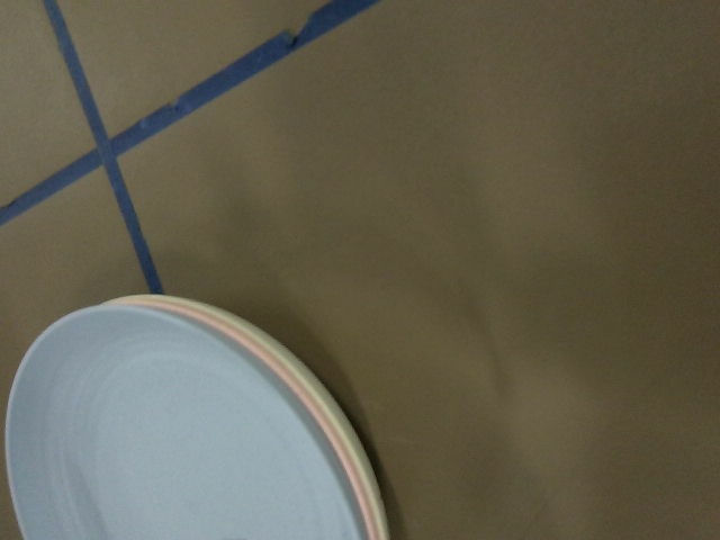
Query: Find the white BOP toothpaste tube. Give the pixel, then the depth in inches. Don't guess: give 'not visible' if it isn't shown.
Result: not visible
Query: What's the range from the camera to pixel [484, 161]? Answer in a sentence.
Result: From the look of it, pixel [484, 161] is 8.0 inches from the camera.
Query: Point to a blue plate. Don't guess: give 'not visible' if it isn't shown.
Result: [158, 439]
